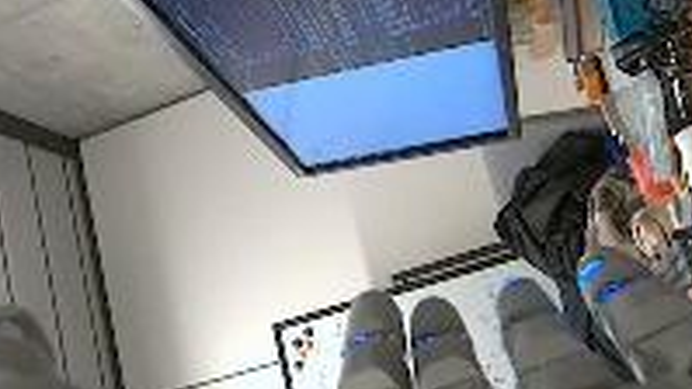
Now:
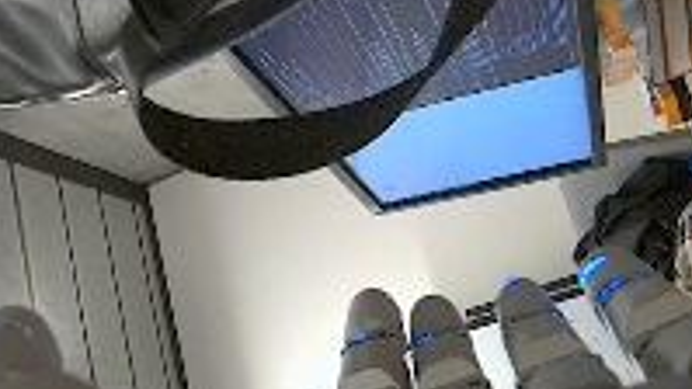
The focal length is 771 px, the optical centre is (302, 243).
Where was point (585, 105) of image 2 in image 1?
[499, 77]
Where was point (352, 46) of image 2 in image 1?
[269, 7]
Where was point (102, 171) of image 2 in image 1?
[29, 124]
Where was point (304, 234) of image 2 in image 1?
[235, 196]
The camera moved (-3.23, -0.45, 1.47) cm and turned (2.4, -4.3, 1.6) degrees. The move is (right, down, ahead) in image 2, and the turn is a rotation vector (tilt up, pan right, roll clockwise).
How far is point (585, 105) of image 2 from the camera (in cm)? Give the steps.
In image 1: (499, 77)
Lens distortion: small, but non-square pixels can throw off triangulation
Estimated depth ≈ 98.1 cm
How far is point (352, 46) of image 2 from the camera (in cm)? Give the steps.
In image 1: (269, 7)
Lens distortion: small, but non-square pixels can throw off triangulation
Estimated depth ≈ 81.0 cm
